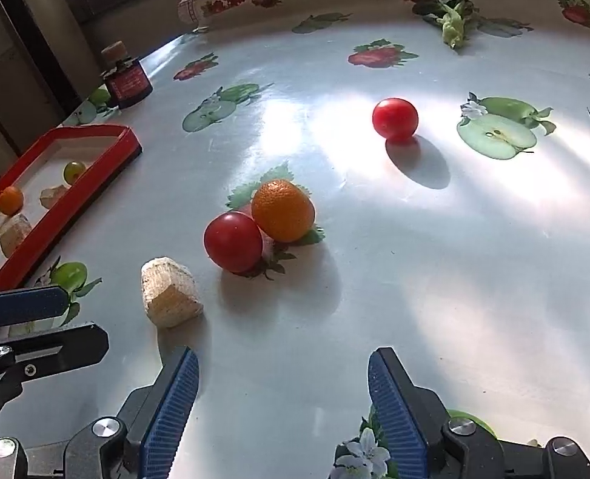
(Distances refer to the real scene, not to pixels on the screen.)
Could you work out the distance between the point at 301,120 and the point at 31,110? About 2137 millimetres.
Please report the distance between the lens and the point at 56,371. About 116 millimetres.
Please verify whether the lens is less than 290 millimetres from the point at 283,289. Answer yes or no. Yes.
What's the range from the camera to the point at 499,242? About 176 millimetres.
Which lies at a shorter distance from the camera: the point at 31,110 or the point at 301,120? The point at 301,120.
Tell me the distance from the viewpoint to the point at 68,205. About 280 millimetres.
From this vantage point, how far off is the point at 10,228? About 269 millimetres.
